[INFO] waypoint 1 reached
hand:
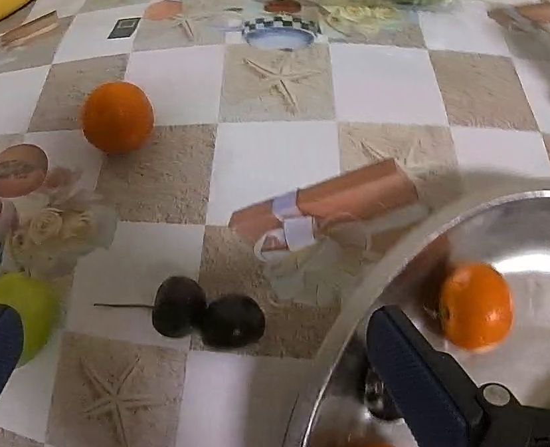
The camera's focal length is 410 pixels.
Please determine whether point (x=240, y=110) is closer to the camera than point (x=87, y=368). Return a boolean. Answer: False
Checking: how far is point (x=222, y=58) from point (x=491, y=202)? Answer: 17.9 centimetres.
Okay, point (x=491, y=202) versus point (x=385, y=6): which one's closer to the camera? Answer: Point (x=491, y=202).
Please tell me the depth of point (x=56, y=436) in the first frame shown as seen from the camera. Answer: 16.0 centimetres.
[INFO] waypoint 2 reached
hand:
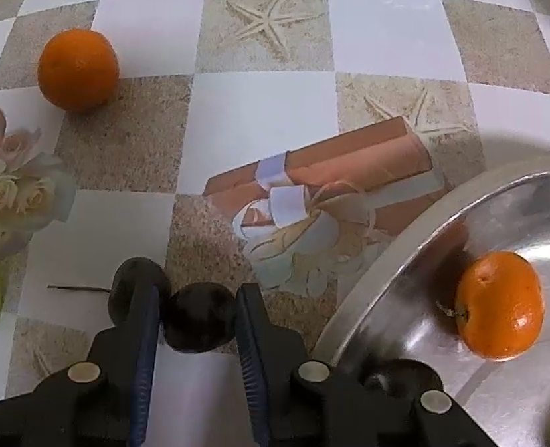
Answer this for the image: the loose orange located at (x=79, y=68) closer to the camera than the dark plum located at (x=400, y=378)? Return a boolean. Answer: False
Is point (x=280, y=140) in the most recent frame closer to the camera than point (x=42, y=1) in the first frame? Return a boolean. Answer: True
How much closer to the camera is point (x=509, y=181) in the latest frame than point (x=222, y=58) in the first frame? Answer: 11.8 centimetres.
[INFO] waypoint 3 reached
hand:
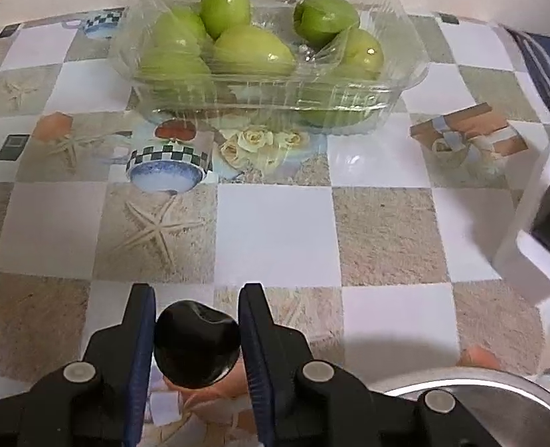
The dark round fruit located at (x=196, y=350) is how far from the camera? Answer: 11.7 centimetres.
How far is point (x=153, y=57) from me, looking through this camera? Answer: 22.4 centimetres.
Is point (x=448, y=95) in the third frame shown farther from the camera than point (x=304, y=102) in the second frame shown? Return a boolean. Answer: True
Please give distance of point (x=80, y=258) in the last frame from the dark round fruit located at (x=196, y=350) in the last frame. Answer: 12.7 centimetres.
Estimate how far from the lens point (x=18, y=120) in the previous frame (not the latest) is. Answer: 18.3 centimetres.
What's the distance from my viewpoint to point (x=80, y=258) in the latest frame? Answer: 20.9 centimetres.
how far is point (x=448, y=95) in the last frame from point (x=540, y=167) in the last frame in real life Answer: 9.3 centimetres.
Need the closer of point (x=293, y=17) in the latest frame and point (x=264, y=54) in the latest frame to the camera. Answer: Point (x=264, y=54) in the latest frame.
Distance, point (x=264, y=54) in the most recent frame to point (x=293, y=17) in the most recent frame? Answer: 7.6 centimetres.
